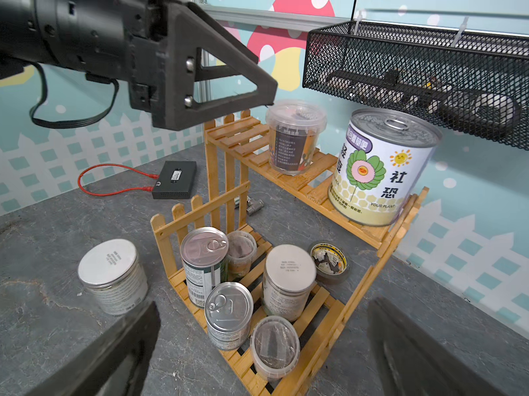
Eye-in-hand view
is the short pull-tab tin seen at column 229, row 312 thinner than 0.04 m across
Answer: no
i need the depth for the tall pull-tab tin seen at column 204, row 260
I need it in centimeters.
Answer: The camera is 33.9 cm from the tall pull-tab tin seen at column 204, row 260.
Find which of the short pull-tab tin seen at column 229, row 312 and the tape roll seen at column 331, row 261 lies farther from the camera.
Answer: The tape roll is farther.
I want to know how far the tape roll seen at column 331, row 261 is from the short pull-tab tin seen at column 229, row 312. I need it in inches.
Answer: Looks like 10.8 in.
